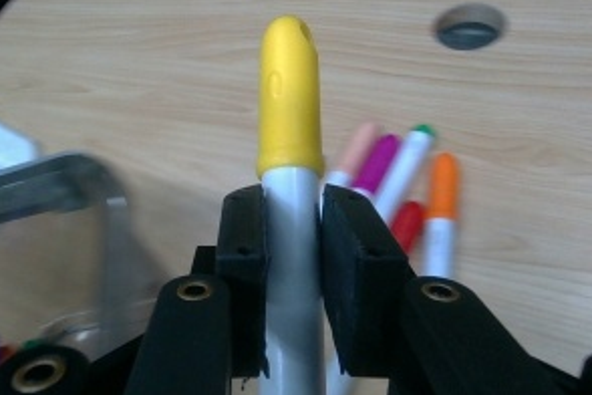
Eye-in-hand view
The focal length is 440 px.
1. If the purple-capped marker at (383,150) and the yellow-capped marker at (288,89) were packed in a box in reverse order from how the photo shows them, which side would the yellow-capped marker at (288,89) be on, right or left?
right
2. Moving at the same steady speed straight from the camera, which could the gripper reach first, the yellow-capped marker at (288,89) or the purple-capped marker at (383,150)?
the yellow-capped marker
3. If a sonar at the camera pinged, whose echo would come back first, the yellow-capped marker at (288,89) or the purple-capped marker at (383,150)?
the yellow-capped marker
